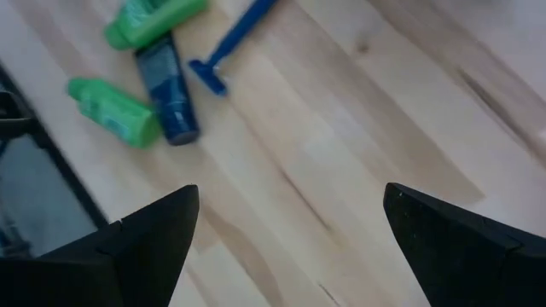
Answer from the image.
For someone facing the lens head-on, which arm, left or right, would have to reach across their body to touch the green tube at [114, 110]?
left
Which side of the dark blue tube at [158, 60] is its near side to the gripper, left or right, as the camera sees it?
right
